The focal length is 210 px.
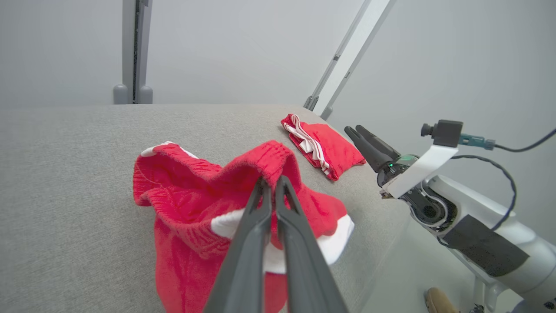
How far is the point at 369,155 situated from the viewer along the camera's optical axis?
0.974 feet

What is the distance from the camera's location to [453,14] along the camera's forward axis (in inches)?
32.26

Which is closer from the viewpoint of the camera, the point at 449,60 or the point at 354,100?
the point at 449,60

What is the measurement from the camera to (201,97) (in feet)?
2.916

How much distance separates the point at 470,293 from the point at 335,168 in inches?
41.38

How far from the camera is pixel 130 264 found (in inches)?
8.03

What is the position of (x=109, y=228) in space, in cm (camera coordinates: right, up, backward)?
(-17.9, -6.6, -21.9)

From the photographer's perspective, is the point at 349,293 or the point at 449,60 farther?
the point at 449,60

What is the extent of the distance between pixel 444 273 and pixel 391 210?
0.782 metres

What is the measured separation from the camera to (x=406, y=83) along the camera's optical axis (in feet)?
3.295

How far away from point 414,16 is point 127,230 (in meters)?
1.308

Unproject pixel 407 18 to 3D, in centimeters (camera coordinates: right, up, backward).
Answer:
(61.0, 69.1, -96.6)

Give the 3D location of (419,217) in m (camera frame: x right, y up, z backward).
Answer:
(0.180, -0.065, -0.266)

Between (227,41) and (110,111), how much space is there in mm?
587

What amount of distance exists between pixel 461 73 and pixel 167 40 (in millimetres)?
1120

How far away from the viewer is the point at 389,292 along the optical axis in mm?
743

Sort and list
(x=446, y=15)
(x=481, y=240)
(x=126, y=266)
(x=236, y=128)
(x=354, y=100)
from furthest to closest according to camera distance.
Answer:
(x=354, y=100) > (x=446, y=15) > (x=236, y=128) > (x=481, y=240) > (x=126, y=266)

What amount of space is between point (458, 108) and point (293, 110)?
71.7 cm

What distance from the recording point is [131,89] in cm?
69.2

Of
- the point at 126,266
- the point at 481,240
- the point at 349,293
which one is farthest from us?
the point at 349,293

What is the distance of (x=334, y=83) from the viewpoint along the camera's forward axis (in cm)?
133.9

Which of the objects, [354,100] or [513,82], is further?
[354,100]

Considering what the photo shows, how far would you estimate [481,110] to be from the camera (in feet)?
2.650
